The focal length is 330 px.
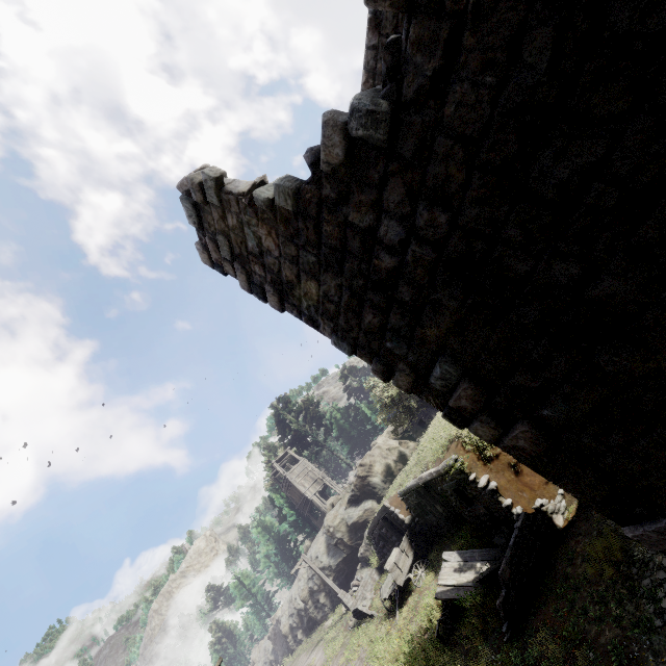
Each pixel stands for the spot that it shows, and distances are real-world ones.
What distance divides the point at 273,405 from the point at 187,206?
44.0m

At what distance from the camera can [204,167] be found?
5836 mm

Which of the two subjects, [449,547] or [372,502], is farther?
[372,502]

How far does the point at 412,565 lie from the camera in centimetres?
1755

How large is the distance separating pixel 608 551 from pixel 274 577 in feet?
220

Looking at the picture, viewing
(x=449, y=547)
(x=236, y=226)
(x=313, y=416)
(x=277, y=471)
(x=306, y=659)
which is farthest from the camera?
(x=313, y=416)

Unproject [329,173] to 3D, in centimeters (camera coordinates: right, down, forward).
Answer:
(-4, -178, 370)

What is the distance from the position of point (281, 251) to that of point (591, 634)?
903 centimetres

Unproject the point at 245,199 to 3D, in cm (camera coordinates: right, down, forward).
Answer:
(-132, -201, 500)

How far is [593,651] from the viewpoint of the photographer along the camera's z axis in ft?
19.4

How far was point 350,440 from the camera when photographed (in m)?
52.8

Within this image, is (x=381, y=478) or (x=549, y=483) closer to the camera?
(x=549, y=483)

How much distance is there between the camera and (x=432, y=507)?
50.2 feet

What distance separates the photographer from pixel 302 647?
100ft

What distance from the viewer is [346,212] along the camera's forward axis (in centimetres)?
398

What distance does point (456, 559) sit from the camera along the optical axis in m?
11.3

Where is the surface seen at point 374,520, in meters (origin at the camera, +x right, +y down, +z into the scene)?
(2.63, 12.04, 21.34)

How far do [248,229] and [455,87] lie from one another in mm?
3775

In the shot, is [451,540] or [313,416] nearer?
[451,540]

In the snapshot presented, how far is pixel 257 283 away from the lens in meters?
6.42

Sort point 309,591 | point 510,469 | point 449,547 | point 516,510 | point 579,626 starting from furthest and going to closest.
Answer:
point 309,591, point 449,547, point 510,469, point 516,510, point 579,626

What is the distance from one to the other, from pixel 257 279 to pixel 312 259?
1807mm

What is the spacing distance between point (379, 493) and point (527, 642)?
21.6 meters
